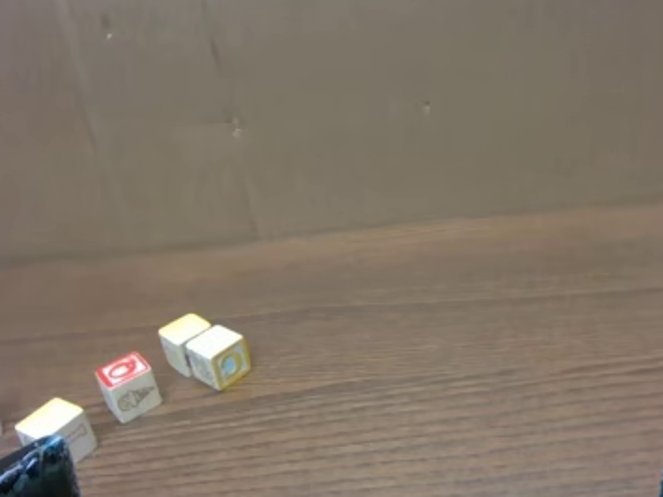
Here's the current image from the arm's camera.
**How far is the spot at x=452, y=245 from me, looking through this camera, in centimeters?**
It's 57.1 cm away.

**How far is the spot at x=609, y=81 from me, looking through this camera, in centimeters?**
It's 55.6 cm away.

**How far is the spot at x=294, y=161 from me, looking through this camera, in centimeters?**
It's 62.6 cm away.

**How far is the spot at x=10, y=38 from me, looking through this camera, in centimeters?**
It's 60.6 cm away.

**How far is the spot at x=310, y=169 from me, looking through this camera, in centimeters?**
It's 62.7 cm away.

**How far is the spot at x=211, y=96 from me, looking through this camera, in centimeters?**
It's 60.7 cm away.

